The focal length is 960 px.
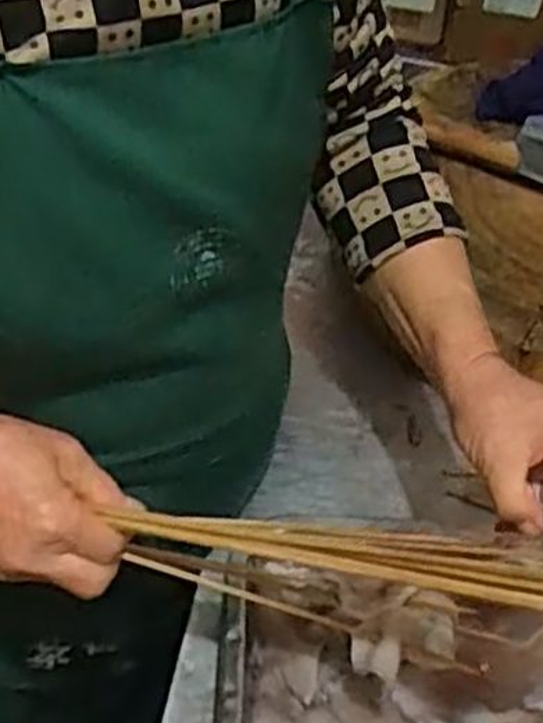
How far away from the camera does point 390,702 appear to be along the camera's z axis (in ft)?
1.844

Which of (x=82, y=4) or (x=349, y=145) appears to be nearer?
(x=82, y=4)

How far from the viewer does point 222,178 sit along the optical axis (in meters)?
0.493

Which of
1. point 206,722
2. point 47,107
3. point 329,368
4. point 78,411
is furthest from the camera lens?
point 329,368

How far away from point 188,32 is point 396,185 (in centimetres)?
19.2

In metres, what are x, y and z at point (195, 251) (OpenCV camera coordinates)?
(-0.040, -0.057, 0.500)

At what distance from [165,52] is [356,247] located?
0.207 meters

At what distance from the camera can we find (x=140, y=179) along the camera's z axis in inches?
18.35

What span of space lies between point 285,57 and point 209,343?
0.524 ft

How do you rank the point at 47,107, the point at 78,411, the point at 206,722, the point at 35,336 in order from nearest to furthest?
1. the point at 47,107
2. the point at 35,336
3. the point at 78,411
4. the point at 206,722

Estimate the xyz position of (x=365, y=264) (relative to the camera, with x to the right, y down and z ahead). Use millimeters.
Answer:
(61, -63, 616)

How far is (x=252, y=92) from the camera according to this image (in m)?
0.482

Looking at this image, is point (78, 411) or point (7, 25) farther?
point (78, 411)

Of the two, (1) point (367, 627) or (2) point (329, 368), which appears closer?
(1) point (367, 627)

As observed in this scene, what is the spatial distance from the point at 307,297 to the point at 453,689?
35.9 cm

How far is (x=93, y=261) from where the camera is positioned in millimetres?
465

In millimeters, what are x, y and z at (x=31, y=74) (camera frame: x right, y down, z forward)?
(-105, -126, 420)

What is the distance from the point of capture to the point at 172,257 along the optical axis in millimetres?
491

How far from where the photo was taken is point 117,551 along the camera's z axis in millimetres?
517

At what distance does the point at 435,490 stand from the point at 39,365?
0.341 metres

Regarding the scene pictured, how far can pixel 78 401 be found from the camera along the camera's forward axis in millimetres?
519

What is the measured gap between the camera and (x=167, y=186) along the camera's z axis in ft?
1.560

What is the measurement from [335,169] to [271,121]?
0.445 feet
